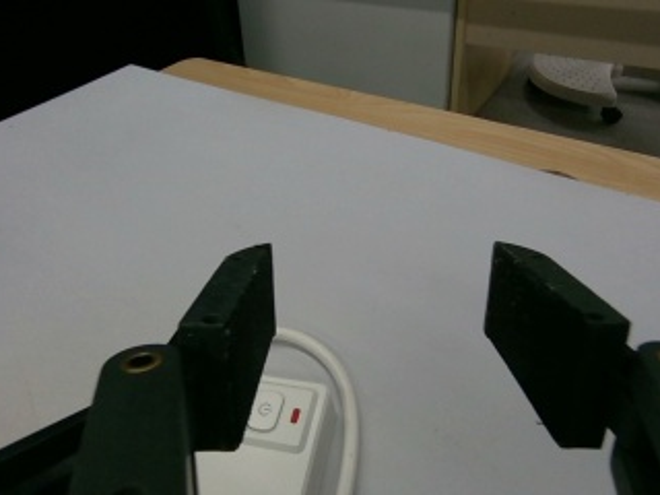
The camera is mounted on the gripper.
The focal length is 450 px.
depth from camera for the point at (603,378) ~7.1 cm
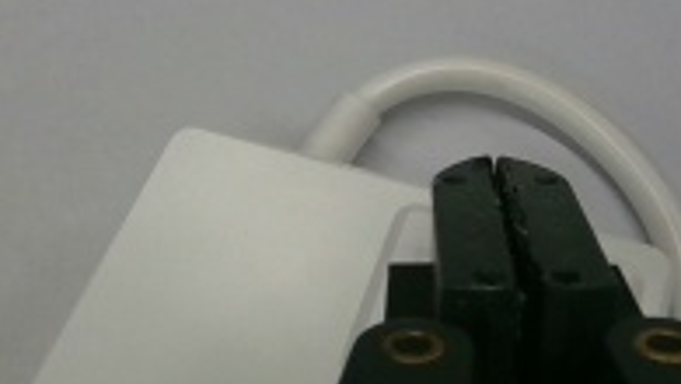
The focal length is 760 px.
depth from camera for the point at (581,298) ~7.2 cm
